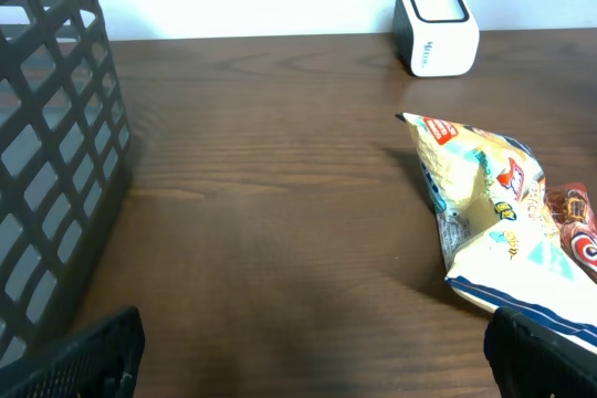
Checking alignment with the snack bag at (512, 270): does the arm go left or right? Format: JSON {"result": "right"}
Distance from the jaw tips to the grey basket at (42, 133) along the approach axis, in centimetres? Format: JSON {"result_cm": 10.2}
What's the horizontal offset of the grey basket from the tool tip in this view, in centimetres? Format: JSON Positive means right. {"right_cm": -13.4}
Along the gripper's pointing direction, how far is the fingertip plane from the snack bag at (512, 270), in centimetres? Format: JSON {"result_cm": 7.7}
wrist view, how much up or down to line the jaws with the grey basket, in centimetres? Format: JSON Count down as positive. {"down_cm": -2.4}
